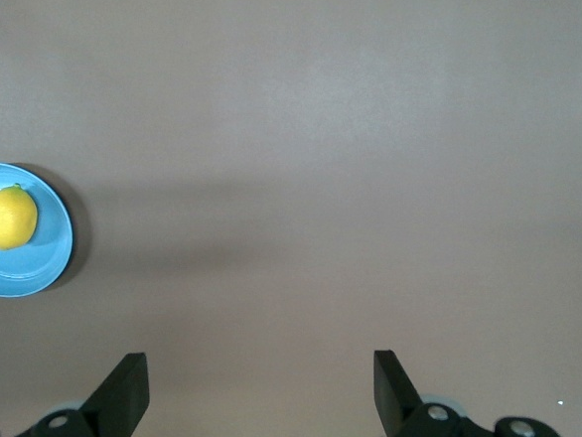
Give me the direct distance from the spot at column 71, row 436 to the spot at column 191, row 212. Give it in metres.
About 0.490 meters.
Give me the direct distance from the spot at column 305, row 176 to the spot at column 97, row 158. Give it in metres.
About 0.303 meters.
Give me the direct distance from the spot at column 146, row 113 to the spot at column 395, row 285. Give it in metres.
About 0.454 meters.
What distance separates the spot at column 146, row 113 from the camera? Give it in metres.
Looks like 0.543 meters.
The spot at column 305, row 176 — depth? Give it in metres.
0.568 meters or so.
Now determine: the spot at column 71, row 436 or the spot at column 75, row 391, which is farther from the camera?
the spot at column 75, row 391
